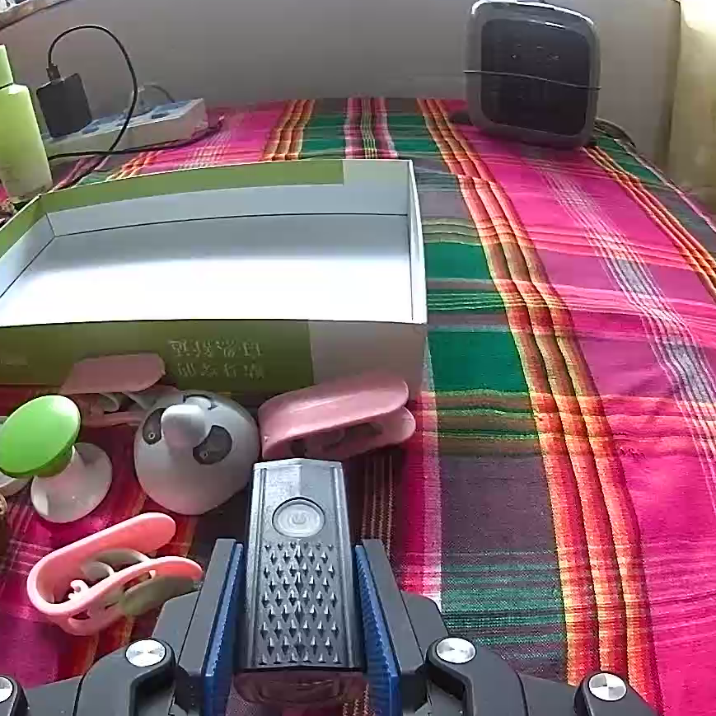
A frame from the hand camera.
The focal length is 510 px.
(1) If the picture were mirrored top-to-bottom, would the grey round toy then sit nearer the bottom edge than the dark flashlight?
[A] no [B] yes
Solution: B
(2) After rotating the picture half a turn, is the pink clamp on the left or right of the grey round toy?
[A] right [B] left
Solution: B
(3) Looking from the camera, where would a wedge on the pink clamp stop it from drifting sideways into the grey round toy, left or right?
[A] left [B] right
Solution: A
